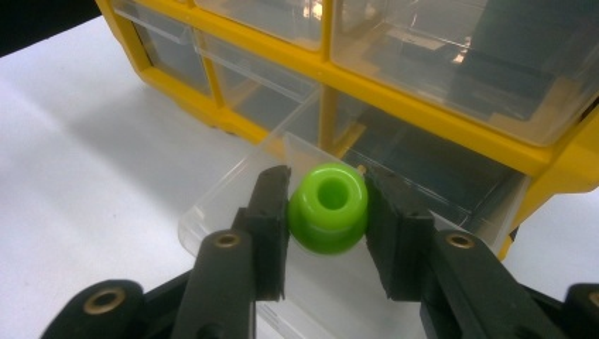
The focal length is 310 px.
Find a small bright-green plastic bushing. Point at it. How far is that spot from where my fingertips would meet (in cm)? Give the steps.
Where the fingertips would meet: pixel (323, 187), depth: about 11.2 cm
Small bright-green plastic bushing: pixel (327, 215), depth: about 8.2 cm
Forward = object depth - fingertip depth = 8.2 - 11.2 = -3.0 cm
Right of the fingertips: about -0.1 cm
Down from the fingertips: about 0.6 cm
Straight-line distance = sqrt(forward^2 + right^2 + down^2) = sqrt((-3.0)^2 + (-0.1)^2 + 0.6^2) = 3.1 cm
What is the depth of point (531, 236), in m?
0.235
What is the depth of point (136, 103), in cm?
34.3
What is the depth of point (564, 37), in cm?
10.5
